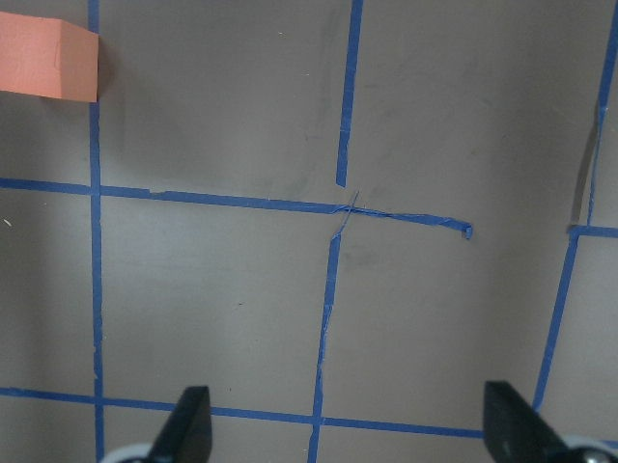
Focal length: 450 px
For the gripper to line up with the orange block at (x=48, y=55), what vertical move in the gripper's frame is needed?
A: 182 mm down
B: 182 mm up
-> B
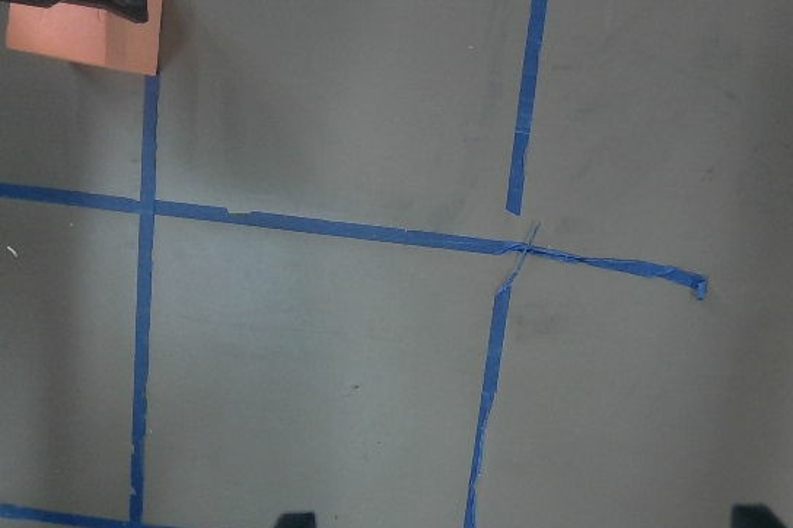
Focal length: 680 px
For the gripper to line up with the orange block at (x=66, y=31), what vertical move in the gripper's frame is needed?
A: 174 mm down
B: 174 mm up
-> B
